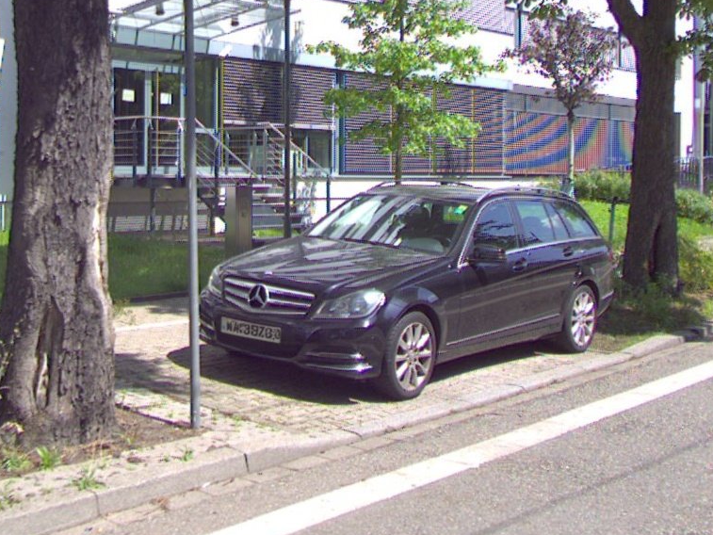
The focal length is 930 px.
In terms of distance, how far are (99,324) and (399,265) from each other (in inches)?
130

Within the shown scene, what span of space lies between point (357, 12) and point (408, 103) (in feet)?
6.98

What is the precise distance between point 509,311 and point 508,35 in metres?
23.0

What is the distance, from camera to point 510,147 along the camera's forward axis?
3360cm

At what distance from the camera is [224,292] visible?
23.7 feet

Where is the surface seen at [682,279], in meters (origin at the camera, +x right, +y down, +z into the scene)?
(3.81, 0.10, 12.48)

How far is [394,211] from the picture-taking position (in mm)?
9178

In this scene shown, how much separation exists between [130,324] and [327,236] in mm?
2306

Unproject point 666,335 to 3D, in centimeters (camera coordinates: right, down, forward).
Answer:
(285, 59, 987)

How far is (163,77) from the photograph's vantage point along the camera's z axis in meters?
23.3

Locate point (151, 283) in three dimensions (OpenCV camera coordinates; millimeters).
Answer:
(-2518, 203, 11413)

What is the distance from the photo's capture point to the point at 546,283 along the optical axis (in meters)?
8.38

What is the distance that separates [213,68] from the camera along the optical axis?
20.2 metres

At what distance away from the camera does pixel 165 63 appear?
19.1 metres

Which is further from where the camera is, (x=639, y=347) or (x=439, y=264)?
(x=639, y=347)

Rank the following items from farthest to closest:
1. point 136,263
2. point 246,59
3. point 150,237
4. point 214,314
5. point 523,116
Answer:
1. point 523,116
2. point 246,59
3. point 150,237
4. point 136,263
5. point 214,314

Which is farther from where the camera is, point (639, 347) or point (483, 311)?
point (639, 347)

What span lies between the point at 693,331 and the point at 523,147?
24.8m

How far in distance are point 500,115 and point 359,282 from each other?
77.9 feet

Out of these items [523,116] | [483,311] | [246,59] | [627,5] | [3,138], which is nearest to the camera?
[483,311]

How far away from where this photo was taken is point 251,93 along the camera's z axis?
25.2m

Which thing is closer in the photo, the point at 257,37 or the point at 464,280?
the point at 464,280

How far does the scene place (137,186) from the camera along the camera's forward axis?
732 inches
